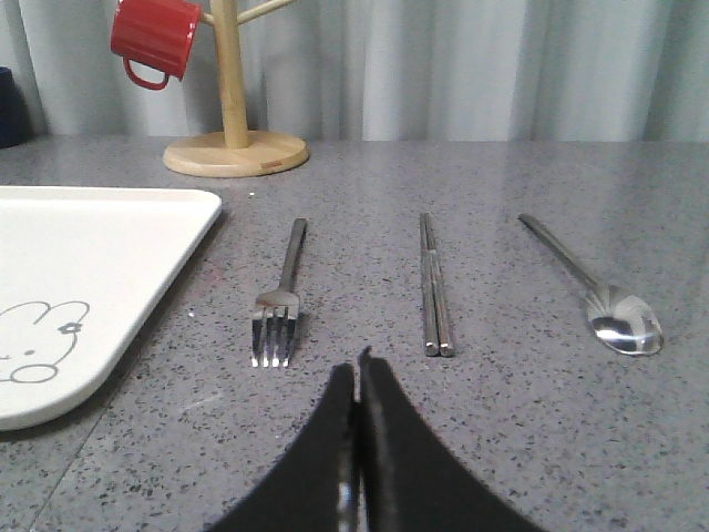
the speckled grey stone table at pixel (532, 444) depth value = 21.9 cm
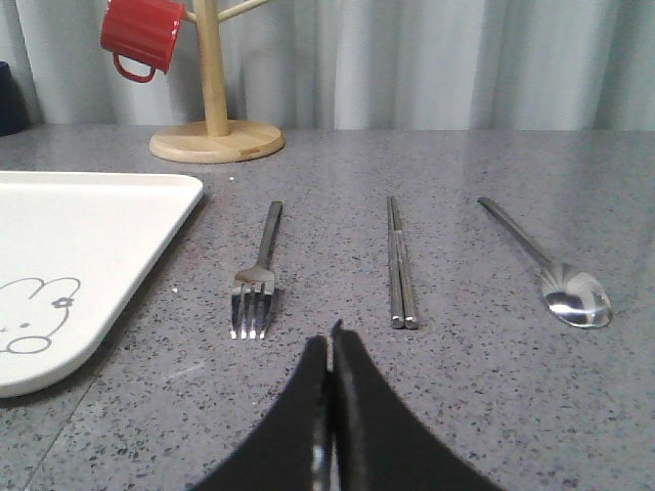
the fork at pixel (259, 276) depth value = 29.5 cm
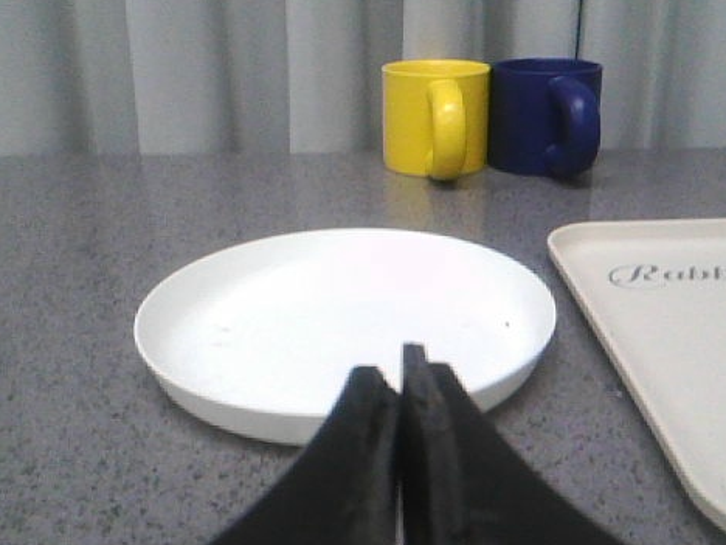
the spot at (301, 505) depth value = 8.0 cm
